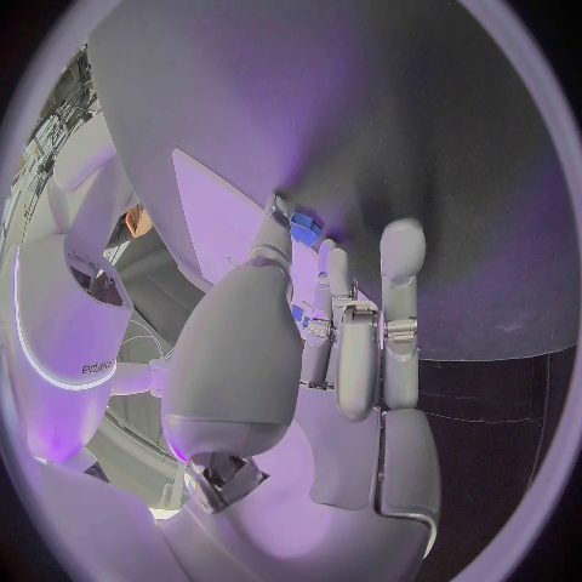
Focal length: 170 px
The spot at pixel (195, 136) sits ninety-one millimetres from the camera.
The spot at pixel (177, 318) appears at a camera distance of one thousand seventy-seven millimetres.
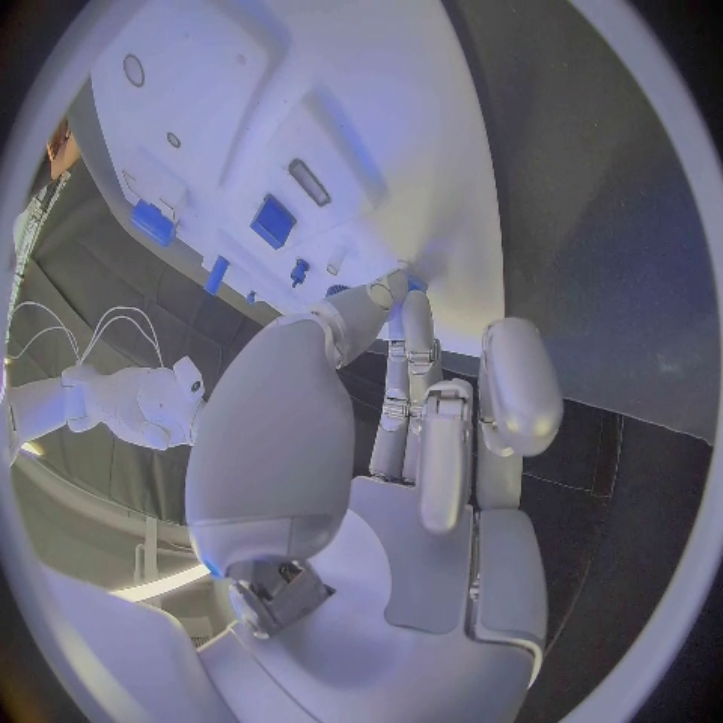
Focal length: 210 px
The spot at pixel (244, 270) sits two hundred six millimetres from the camera.
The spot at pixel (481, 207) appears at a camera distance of seventy-one millimetres.
